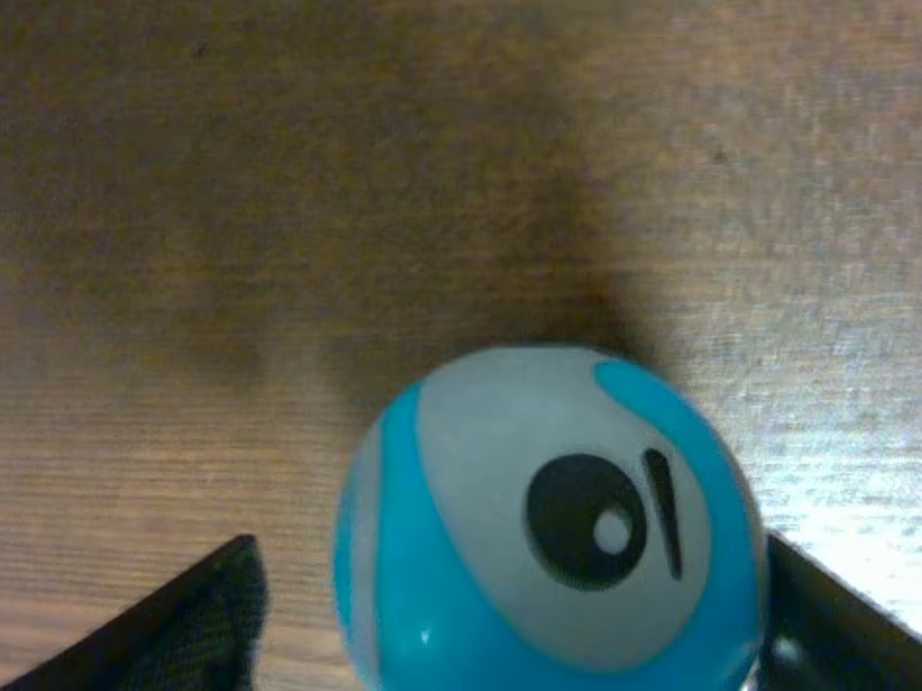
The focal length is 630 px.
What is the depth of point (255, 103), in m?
0.11
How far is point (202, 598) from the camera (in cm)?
7.6
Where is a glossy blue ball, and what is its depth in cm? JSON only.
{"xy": [550, 563], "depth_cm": 6.3}
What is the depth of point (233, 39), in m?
0.11
